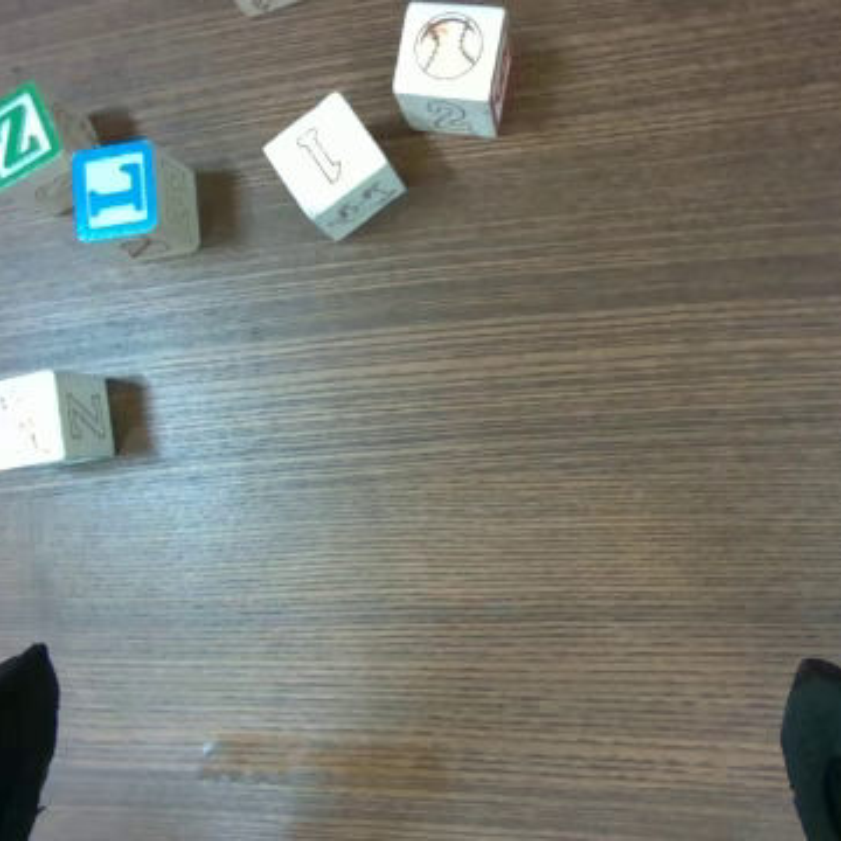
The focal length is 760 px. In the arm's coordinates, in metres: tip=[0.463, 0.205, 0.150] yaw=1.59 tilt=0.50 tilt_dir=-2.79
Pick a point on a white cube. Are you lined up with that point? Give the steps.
White cube: at (325, 155)
Going straight down, the gripper lands at: (506, 547)
Offset right in the image ≈ -0.054 m
Offset up in the image ≈ 0.123 m
Image right, in the arm's axes = (cos(yaw), sin(yaw)) = (cos(1.59), sin(1.59)) = (-0.019, 1.000)
Image up, in the arm's axes = (-sin(yaw), cos(yaw)) = (-1.000, -0.019)
Move = offset right × image right + offset up × image up = -0.054 × (-0.019, 1.000) + 0.123 × (-1.000, -0.019) = (-0.122, -0.056) m
New position = tip + move = (0.463, 0.205) + (-0.122, -0.056) = (0.341, 0.149) m
Distance to move = √((-0.122)² + (-0.056)²) = 0.134 m
Lined up (within 0.02 m)? 0.134 ≥ 0.02, so no
